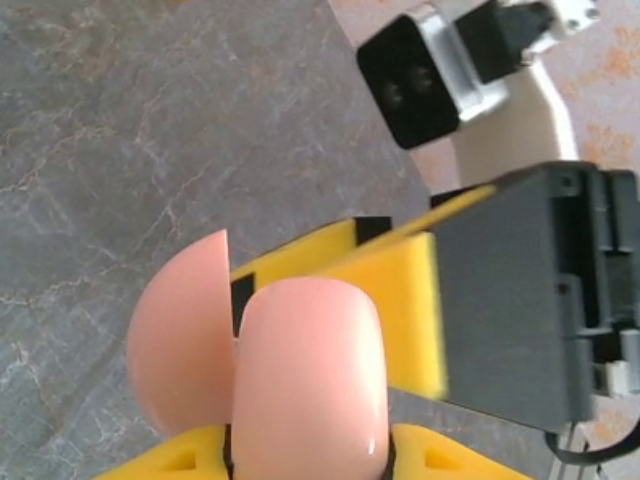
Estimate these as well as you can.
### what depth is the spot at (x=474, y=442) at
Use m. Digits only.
0.525

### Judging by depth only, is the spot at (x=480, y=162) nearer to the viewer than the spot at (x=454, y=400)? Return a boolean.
false

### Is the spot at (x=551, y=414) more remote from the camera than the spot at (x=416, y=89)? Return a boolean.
false

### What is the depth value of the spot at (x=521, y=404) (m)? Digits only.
0.141

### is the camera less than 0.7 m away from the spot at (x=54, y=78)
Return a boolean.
true

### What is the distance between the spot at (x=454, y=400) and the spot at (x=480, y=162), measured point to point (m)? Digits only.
0.105

